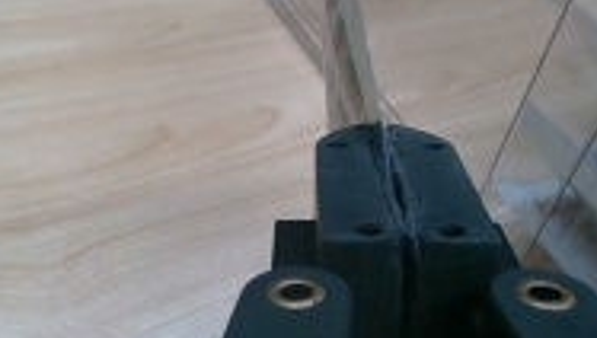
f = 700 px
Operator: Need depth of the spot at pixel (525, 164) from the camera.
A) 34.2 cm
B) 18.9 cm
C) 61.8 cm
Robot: B) 18.9 cm
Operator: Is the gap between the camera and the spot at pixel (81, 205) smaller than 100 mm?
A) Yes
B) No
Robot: B) No
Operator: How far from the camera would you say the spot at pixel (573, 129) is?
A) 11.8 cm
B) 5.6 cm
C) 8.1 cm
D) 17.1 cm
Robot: D) 17.1 cm
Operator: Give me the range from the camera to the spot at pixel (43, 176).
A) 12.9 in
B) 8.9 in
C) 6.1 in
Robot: B) 8.9 in
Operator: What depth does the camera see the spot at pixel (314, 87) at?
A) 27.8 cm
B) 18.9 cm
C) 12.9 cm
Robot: A) 27.8 cm
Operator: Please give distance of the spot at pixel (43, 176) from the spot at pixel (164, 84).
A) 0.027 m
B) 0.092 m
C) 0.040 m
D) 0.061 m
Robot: D) 0.061 m
